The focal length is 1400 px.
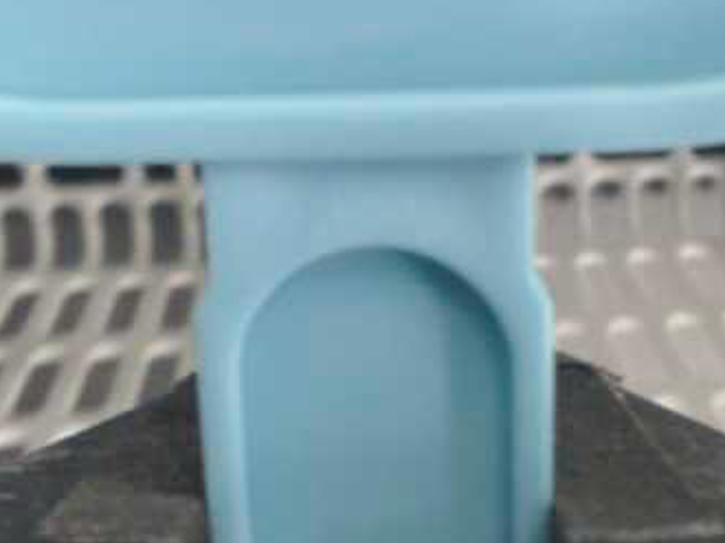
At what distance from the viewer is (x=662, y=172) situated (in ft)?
1.33

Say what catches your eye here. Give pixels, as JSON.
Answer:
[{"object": "light-blue handle", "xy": [376, 504]}]

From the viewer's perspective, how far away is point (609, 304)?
0.37 metres

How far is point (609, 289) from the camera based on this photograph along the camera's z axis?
14.80 inches

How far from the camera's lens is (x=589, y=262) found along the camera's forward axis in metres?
0.39
